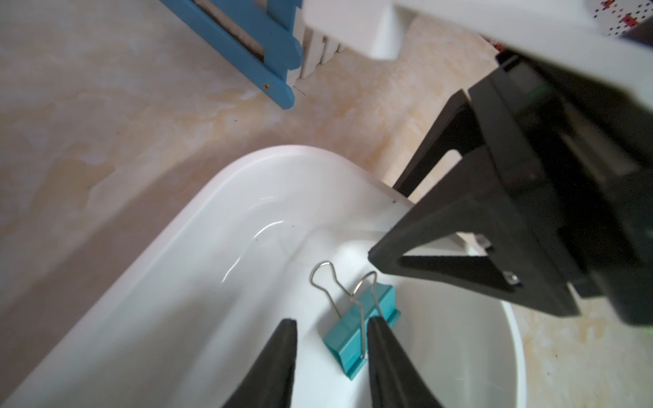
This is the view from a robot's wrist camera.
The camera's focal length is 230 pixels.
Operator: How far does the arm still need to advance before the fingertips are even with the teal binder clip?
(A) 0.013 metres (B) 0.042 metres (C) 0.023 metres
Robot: (C)
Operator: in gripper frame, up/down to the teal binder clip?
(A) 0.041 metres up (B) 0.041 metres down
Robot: (B)
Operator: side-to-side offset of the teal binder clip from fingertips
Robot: 0.009 metres to the right
